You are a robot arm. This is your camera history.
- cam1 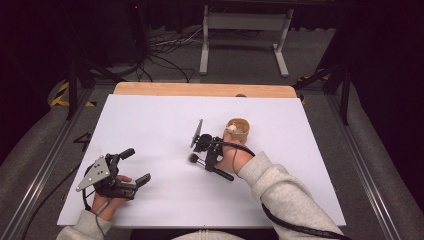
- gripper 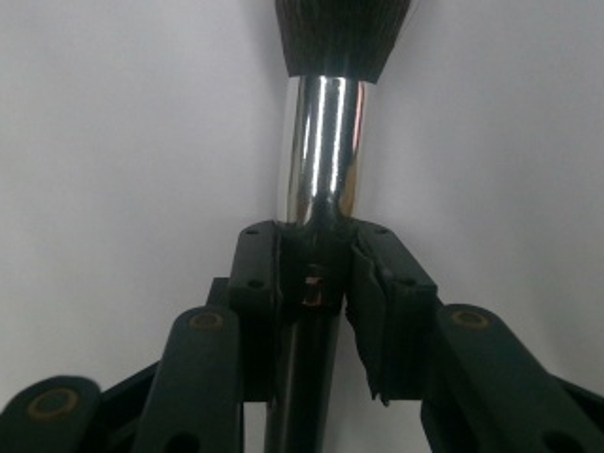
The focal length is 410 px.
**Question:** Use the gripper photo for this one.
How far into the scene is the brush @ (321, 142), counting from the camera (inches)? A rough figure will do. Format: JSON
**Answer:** {"estimate_in": 3}

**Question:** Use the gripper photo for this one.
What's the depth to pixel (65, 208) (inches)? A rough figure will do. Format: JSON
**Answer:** {"estimate_in": 4}

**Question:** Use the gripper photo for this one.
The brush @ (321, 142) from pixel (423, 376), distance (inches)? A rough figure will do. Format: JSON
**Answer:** {"estimate_in": 2}

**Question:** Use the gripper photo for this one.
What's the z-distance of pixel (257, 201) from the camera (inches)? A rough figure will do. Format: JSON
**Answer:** {"estimate_in": 4}

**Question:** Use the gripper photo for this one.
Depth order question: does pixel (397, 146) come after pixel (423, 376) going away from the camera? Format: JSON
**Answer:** {"estimate": true}

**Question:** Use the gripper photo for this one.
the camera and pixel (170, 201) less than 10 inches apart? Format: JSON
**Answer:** {"estimate": true}

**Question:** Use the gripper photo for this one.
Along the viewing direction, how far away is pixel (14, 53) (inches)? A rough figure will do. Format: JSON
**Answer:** {"estimate_in": 4}

